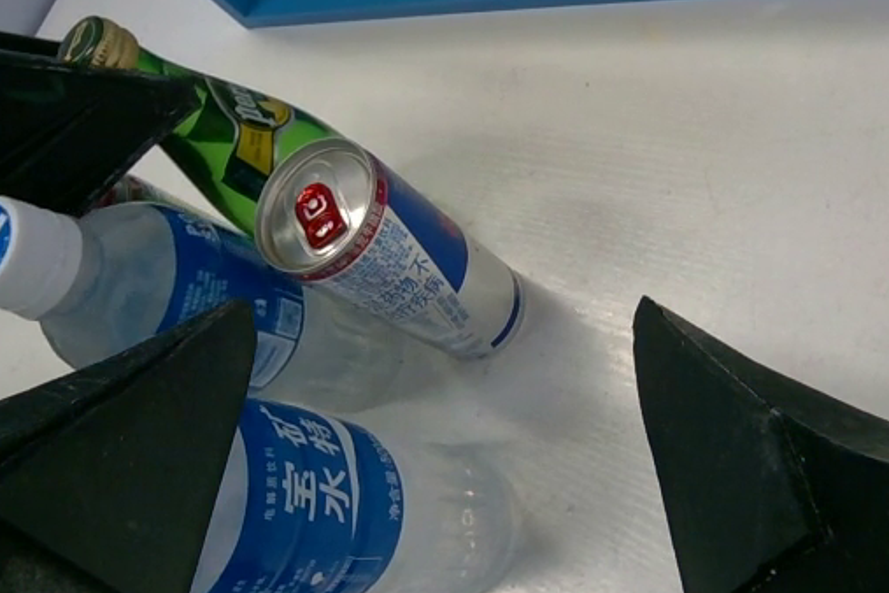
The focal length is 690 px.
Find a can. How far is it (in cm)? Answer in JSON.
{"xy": [342, 223], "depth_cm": 23.0}
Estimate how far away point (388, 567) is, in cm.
21.7
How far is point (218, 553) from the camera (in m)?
0.164
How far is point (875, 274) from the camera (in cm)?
27.0
